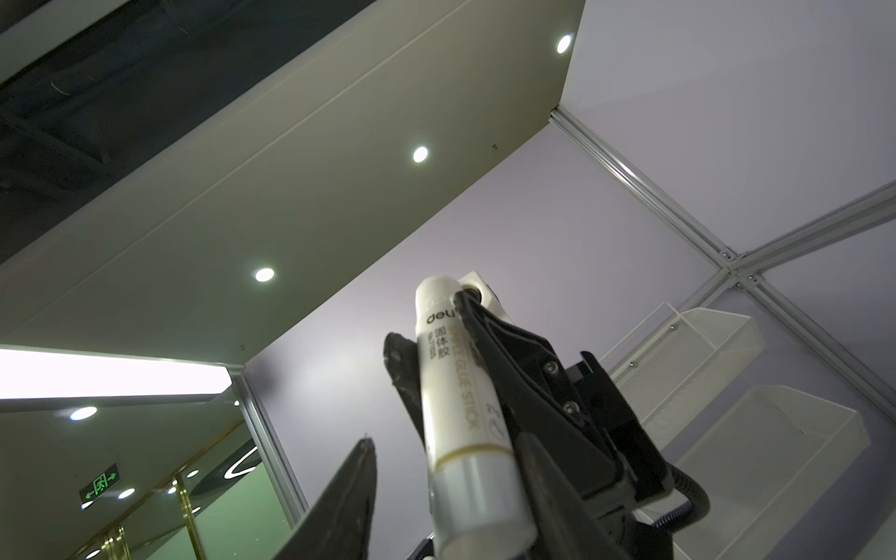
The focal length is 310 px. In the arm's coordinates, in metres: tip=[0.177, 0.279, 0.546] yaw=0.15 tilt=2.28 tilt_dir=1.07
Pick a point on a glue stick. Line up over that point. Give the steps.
Glue stick: at (460, 413)
Going straight down, the gripper lands at: (444, 452)
Offset right in the image ≈ 0.009 m
Offset up in the image ≈ -0.014 m, after correcting for the viewing angle (in raw pixels, the point is above the landing spot)
Image right, in the arm's axes = (cos(yaw), sin(yaw)) = (cos(0.15), sin(0.15)) = (0.989, 0.149)
Image up, in the arm's axes = (-sin(yaw), cos(yaw)) = (-0.149, 0.989)
Move = offset right × image right + offset up × image up = 0.009 × (0.989, 0.149) + (-0.014) × (-0.149, 0.989) = (0.011, -0.013) m
Goal = tip + move = (0.177, 0.279) + (0.011, -0.013) = (0.188, 0.266) m
Length of the move = √(0.011² + (-0.013)²) = 0.017 m
Already lined up (within 0.02 m)? 0.017 < 0.02, so yes
